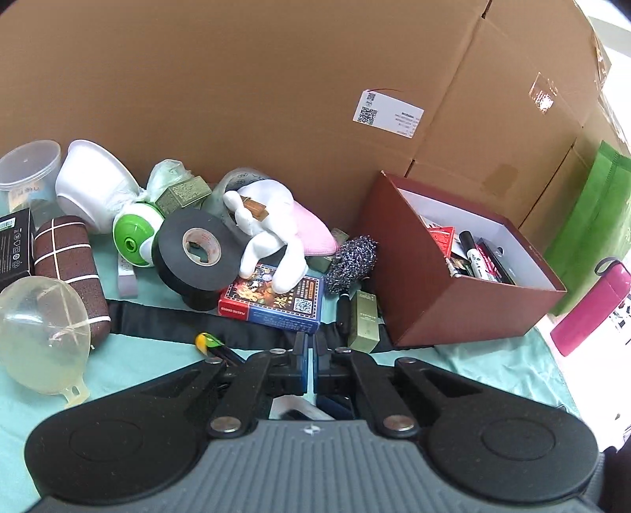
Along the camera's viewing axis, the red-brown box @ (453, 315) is 26 cm out.
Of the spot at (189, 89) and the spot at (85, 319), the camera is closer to the spot at (85, 319).
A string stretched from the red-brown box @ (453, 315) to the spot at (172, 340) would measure 26 cm.
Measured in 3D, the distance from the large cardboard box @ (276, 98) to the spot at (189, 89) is 9 cm.
